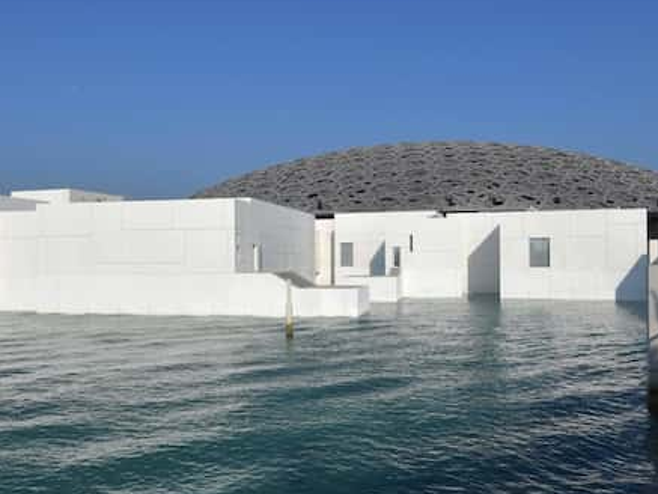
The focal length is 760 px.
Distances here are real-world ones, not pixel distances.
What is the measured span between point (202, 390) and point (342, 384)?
3183mm

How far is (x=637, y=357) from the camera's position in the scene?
67.8 feet

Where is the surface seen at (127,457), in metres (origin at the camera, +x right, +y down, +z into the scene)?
(-3.18, 3.32, 12.00)

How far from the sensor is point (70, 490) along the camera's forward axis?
1038 centimetres

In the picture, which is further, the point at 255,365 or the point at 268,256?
the point at 268,256

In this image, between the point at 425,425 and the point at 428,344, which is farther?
the point at 428,344

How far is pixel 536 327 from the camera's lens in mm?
28146

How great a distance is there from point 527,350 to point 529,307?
1436cm

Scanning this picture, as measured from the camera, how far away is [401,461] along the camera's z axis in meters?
11.3

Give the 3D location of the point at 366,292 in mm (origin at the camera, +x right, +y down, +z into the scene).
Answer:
(1772, 2159, 35327)

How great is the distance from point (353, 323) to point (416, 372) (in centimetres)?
1250

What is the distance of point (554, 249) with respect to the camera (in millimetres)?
41057

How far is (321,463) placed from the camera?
1134 centimetres

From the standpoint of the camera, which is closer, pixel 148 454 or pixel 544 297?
pixel 148 454

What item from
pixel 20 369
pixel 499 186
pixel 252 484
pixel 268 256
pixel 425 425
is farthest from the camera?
pixel 499 186

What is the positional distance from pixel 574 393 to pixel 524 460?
205 inches

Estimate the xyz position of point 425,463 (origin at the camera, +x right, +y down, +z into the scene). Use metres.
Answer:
(1.44, 3.23, 11.23)

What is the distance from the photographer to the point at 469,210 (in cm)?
6757

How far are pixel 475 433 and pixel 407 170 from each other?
6819 cm

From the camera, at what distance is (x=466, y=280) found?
44583 mm

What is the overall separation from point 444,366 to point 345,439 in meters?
7.69

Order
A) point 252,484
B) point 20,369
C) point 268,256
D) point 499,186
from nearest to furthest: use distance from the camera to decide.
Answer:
point 252,484 < point 20,369 < point 268,256 < point 499,186

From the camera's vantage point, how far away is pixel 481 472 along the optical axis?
35.2ft
